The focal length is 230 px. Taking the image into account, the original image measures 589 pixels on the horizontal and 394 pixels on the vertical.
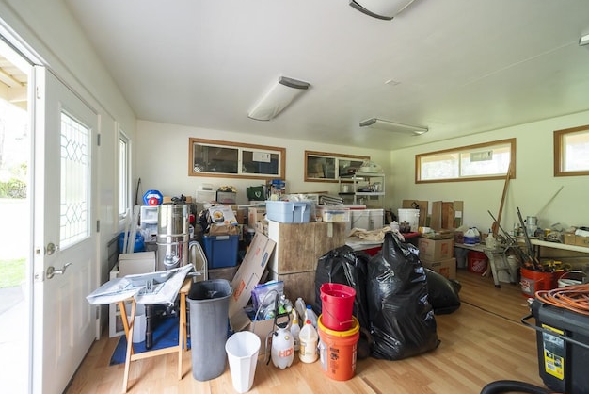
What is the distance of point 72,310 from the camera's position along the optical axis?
157 cm

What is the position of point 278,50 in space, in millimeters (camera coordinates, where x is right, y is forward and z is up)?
(-135, 1810, 1178)

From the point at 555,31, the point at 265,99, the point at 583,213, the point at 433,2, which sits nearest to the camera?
the point at 433,2

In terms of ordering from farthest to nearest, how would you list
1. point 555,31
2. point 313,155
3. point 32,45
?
point 313,155 > point 555,31 > point 32,45

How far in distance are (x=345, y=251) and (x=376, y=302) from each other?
51 centimetres

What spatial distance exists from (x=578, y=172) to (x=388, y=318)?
3.73m

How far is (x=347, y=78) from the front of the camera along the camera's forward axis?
228cm

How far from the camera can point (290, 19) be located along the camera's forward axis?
149 centimetres

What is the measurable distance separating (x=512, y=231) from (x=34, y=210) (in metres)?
5.71

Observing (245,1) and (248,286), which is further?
(248,286)

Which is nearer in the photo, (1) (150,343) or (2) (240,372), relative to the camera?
(2) (240,372)

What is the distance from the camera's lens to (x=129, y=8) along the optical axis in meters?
1.40

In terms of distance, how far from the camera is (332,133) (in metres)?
4.36

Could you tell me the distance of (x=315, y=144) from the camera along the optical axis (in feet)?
16.7

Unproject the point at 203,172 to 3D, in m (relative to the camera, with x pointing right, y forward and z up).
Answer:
(-1.65, 4.06, 0.44)

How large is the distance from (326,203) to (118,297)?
3.38 metres

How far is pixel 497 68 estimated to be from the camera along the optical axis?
2.06m

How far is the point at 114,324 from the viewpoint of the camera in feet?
6.71

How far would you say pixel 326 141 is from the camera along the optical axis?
508 cm

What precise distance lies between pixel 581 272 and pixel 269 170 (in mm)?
4699

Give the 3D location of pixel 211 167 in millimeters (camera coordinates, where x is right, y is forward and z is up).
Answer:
(-1541, 4143, 548)

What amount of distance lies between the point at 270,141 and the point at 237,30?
305 cm
